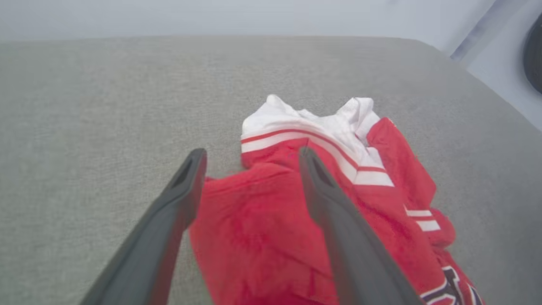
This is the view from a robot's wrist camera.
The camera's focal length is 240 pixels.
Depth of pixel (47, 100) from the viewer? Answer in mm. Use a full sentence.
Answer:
The depth at pixel (47, 100) is 236 millimeters.
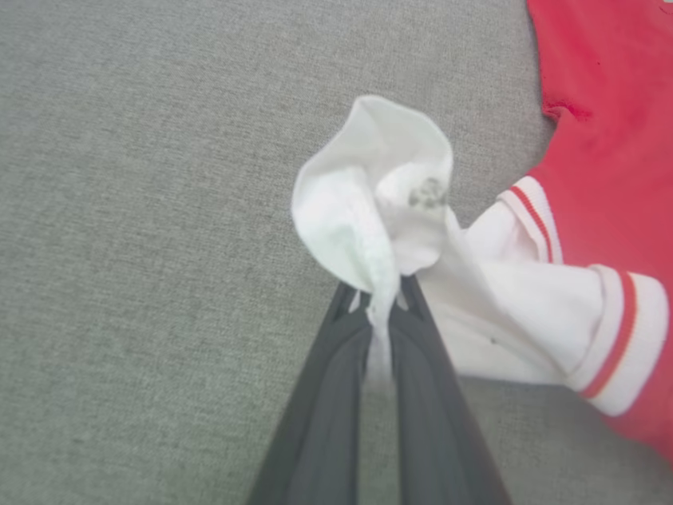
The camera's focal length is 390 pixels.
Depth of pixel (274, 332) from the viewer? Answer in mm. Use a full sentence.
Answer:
The depth at pixel (274, 332) is 147 millimeters.
